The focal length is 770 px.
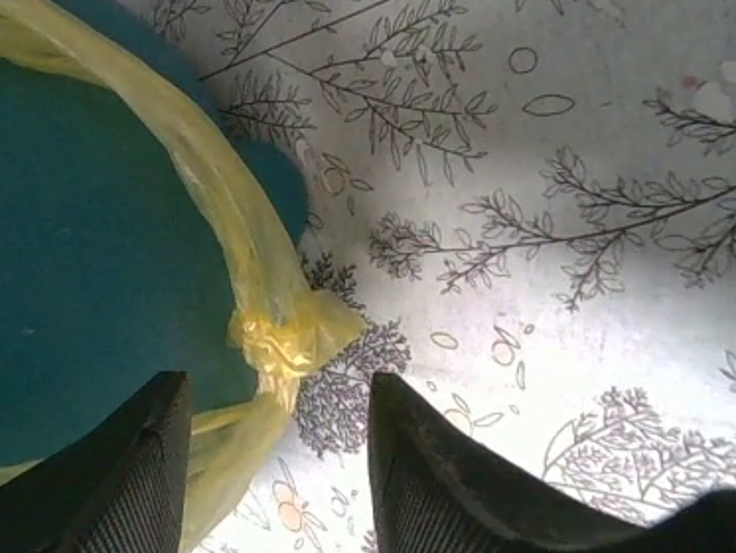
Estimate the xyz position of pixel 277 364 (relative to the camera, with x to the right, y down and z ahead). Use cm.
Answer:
(-2.2, 2.1, 18.1)

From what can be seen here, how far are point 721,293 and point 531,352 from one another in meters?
0.043

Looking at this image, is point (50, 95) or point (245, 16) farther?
point (245, 16)

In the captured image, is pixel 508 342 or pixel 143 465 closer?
pixel 143 465

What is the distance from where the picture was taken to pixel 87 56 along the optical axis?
0.147 meters

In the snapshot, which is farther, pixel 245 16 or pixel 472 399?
pixel 245 16

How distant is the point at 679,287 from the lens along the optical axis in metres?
0.159

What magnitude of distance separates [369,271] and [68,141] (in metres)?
0.088

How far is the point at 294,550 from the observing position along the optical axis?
0.806 ft

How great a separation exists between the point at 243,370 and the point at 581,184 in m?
0.088

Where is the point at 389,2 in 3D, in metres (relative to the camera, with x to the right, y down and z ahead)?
(0.005, -0.066, 0.188)

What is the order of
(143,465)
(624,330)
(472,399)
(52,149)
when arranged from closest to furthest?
(143,465), (52,149), (624,330), (472,399)

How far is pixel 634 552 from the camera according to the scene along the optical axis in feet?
0.139

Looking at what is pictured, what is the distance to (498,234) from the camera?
0.182 metres

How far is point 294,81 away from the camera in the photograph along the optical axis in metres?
0.212

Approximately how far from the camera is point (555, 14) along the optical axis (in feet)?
0.537

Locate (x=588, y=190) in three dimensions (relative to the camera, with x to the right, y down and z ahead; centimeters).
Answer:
(4.6, -1.8, 16.7)

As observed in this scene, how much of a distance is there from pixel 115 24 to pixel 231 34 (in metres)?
0.040

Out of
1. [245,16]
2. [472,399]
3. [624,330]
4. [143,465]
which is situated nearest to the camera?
[143,465]

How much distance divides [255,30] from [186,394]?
12.0cm

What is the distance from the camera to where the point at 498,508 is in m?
0.082

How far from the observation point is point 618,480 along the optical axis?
0.574ft

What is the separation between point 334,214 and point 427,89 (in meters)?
0.045
